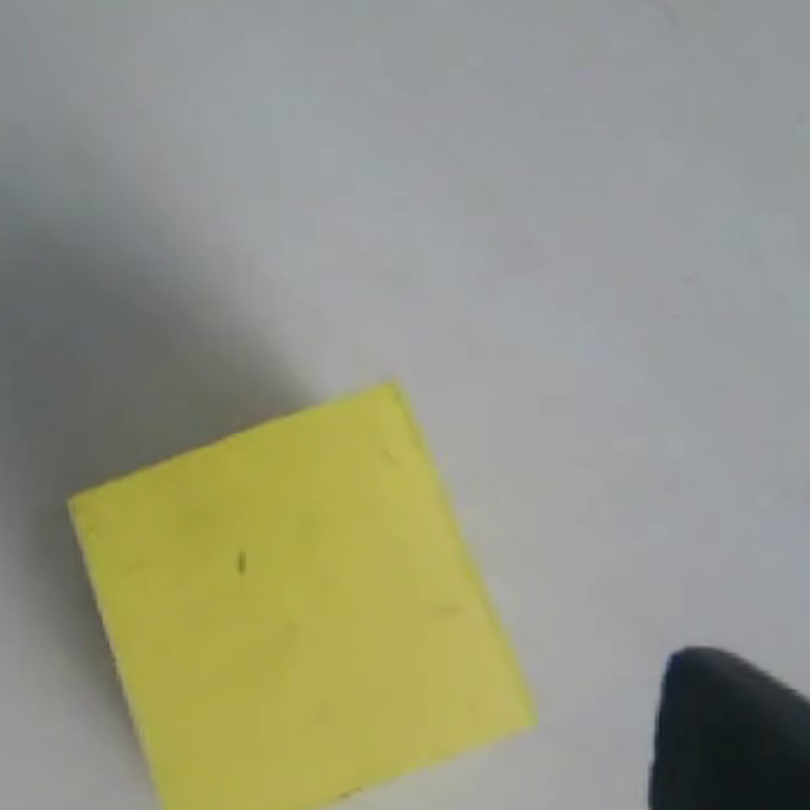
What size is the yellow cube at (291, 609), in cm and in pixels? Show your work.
Actual span ≈ 6.0 cm
Edge pixels: (226, 438), (359, 788)
Span in the image = √((359 - 226)² + (788 - 438)²) = 374 px
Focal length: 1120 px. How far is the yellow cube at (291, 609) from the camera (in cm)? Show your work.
Distance from the camera = focal length · actual span / span in the image = 1120 · 6.0 / 374 = 18.0 cm
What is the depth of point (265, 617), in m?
0.182
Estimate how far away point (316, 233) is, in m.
0.267
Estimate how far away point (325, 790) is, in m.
0.174
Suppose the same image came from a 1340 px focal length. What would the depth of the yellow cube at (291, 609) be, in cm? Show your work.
Distance from the camera = focal length · actual span / span in the image = 1340 · 6.0 / 374 = 21.5 cm
